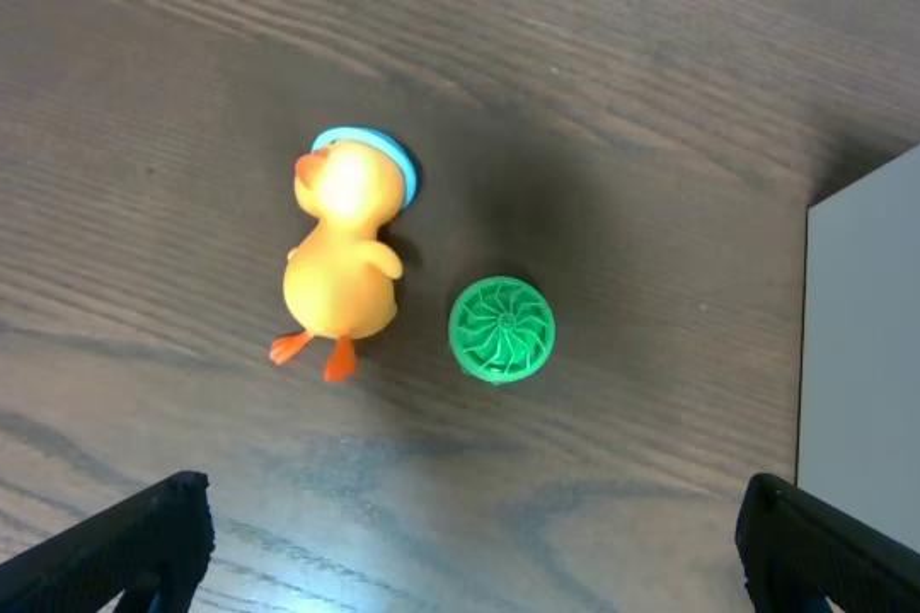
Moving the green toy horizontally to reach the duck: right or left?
Left.
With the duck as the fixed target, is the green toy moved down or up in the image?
Up.
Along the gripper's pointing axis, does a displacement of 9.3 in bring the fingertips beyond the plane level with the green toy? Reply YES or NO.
YES.
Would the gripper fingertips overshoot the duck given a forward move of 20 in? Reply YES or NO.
YES.
